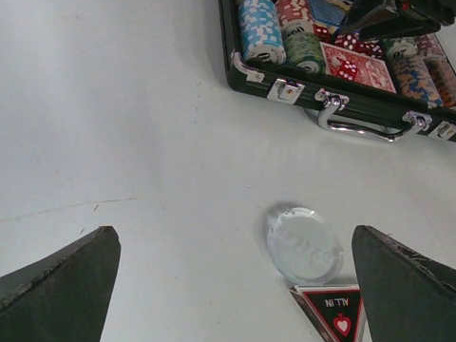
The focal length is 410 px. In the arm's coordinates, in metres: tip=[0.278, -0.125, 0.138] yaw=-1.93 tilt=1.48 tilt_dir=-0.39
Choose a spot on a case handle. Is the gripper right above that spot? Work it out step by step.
Case handle: pixel (334, 102)
Going straight down, the gripper lands at: (156, 325)
Error right in the picture ≈ 0.133 m
Error up in the picture ≈ 0.203 m
Picture right, in the arm's axes = (cos(yaw), sin(yaw)) = (cos(-1.93), sin(-1.93)) = (-0.352, -0.936)
Picture up, in the arm's axes = (-sin(yaw), cos(yaw)) = (0.936, -0.352)
Move = error right * picture right + error up * picture up = 0.133 * (-0.352, -0.936) + 0.203 * (0.936, -0.352) = (0.143, -0.196) m
New position = tip + move = (0.278, -0.125) + (0.143, -0.196) = (0.421, -0.321) m
Distance to move = sqrt(0.143^2 + (-0.196)^2) = 0.243 m
Lined up (within 0.02 m)? 0.243 >= 0.02, so no
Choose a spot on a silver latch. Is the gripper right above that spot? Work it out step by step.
Silver latch: pixel (284, 90)
Going straight down, the gripper lands at: (156, 325)
Error right in the picture ≈ 0.083 m
Error up in the picture ≈ 0.202 m
Picture right, in the arm's axes = (cos(yaw), sin(yaw)) = (cos(-1.93), sin(-1.93)) = (-0.352, -0.936)
Picture up, in the arm's axes = (-sin(yaw), cos(yaw)) = (0.936, -0.352)
Move = error right * picture right + error up * picture up = 0.083 * (-0.352, -0.936) + 0.202 * (0.936, -0.352) = (0.160, -0.149) m
New position = tip + move = (0.278, -0.125) + (0.160, -0.149) = (0.438, -0.274) m
Distance to move = sqrt(0.160^2 + (-0.149)^2) = 0.219 m
Lined up (within 0.02 m)? 0.219 >= 0.02, so no
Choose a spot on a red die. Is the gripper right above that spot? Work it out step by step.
Red die: pixel (349, 70)
Going straight down, the gripper lands at: (156, 325)
Error right in the picture ≈ 0.160 m
Error up in the picture ≈ 0.260 m
Picture right, in the arm's axes = (cos(yaw), sin(yaw)) = (cos(-1.93), sin(-1.93)) = (-0.352, -0.936)
Picture up, in the arm's axes = (-sin(yaw), cos(yaw)) = (0.936, -0.352)
Move = error right * picture right + error up * picture up = 0.160 * (-0.352, -0.936) + 0.260 * (0.936, -0.352) = (0.187, -0.241) m
New position = tip + move = (0.278, -0.125) + (0.187, -0.241) = (0.465, -0.366) m
Distance to move = sqrt(0.187^2 + (-0.241)^2) = 0.305 m
Lined up (within 0.02 m)? 0.305 >= 0.02, so no
